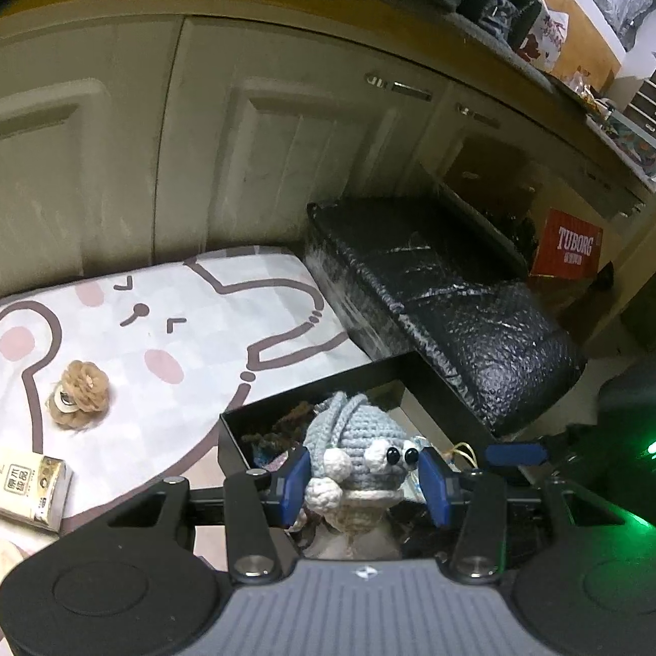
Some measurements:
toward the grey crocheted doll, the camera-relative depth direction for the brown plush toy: closer
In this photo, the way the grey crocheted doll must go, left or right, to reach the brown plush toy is left.
